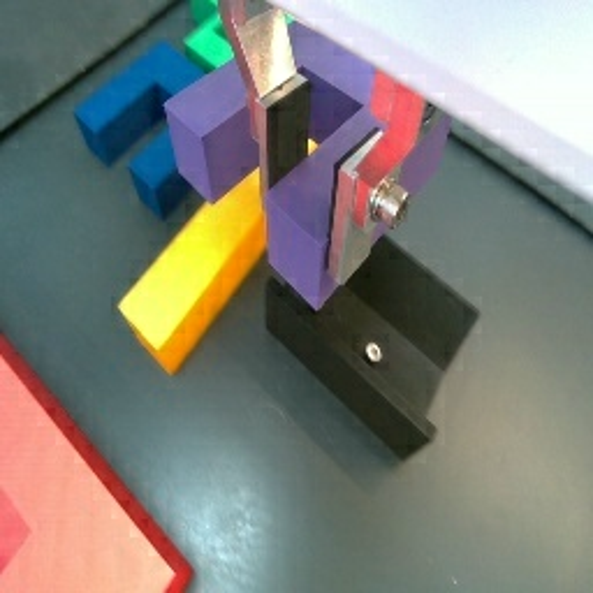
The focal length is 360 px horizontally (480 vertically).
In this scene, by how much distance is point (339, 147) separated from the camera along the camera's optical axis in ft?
0.558

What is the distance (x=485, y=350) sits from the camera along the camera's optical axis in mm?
275

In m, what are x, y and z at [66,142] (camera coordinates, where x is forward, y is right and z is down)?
(0.329, -0.205, -0.108)

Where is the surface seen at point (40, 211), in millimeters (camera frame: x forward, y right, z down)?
(300, -208, -55)

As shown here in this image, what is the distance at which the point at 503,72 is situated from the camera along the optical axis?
61mm

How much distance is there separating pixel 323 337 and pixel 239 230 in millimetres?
87

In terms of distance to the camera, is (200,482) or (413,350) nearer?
(200,482)

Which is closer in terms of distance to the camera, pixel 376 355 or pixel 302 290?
pixel 302 290

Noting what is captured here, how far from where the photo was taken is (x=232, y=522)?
0.734ft

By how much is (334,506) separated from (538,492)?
13.8cm

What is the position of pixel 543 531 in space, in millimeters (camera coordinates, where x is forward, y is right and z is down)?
(231, 163, 112)

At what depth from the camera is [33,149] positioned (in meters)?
0.324

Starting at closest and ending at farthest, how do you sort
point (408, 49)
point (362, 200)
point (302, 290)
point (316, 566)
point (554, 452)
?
point (408, 49), point (362, 200), point (302, 290), point (316, 566), point (554, 452)

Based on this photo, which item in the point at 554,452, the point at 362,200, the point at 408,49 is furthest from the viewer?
the point at 554,452

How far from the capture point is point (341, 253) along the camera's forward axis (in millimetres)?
134

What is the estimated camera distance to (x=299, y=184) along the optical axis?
15.9 cm

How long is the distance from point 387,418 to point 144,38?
382mm

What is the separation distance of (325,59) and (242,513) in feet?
0.691

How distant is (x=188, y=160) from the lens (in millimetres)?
193

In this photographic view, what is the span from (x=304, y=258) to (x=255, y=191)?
13.1 centimetres

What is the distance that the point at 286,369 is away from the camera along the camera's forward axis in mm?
262

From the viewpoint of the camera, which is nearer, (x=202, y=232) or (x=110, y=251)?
(x=202, y=232)

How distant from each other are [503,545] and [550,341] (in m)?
0.127
